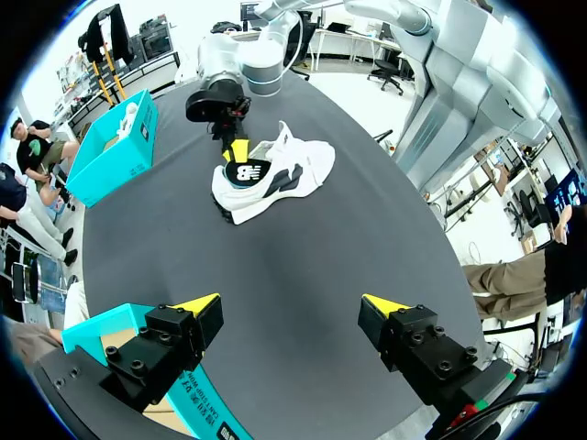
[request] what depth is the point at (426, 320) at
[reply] The point at (426, 320) sits about 6.3 centimetres away.
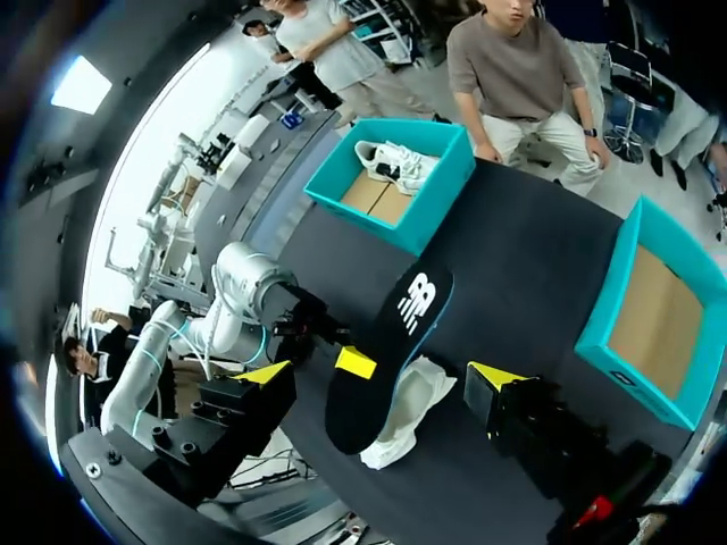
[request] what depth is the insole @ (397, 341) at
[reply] The insole @ (397, 341) sits about 23.7 centimetres away.
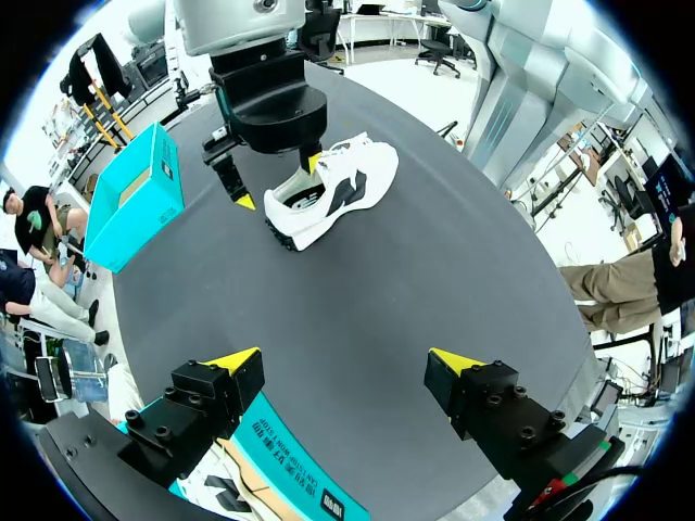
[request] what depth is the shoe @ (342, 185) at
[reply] The shoe @ (342, 185) sits about 35.2 centimetres away.
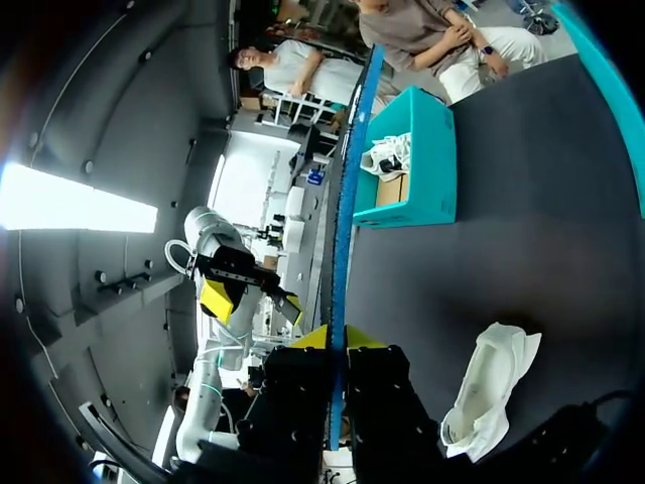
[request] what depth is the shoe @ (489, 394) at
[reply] The shoe @ (489, 394) sits about 17.6 centimetres away.
